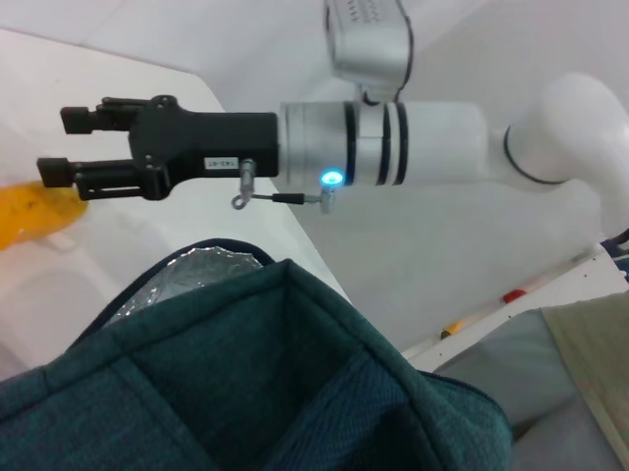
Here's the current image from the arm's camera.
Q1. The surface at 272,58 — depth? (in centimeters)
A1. 91.8 centimeters

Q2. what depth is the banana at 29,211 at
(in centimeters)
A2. 37.2 centimeters

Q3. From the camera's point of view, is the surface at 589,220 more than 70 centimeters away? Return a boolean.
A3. True

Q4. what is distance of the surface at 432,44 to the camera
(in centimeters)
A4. 146.6 centimeters

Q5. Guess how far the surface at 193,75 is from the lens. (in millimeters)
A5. 798 millimeters

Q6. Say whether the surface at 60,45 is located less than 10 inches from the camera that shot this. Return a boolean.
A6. False

